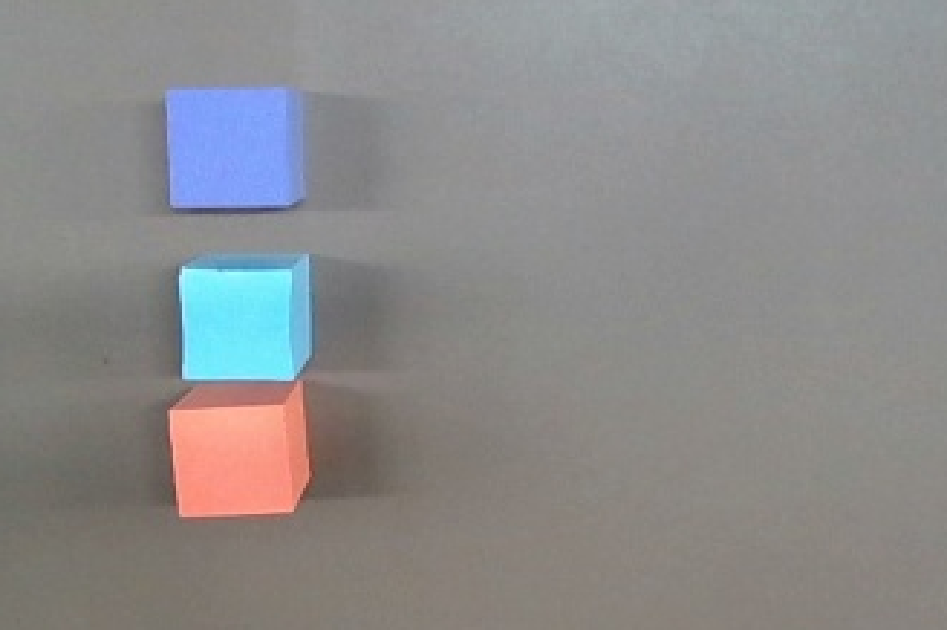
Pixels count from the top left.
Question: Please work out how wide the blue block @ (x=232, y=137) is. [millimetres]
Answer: 68mm wide.

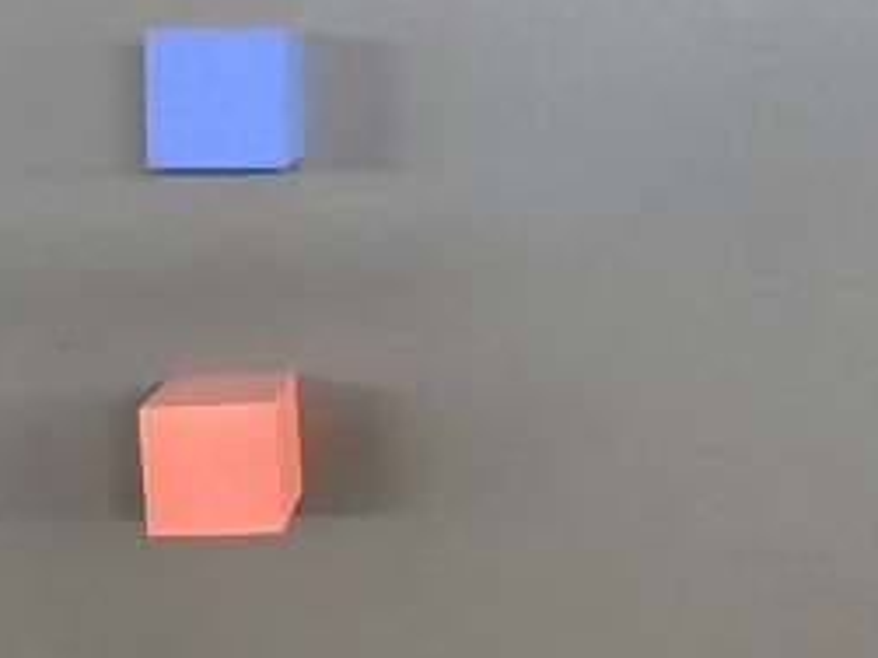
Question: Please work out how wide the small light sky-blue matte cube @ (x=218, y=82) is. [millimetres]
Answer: 66mm wide.

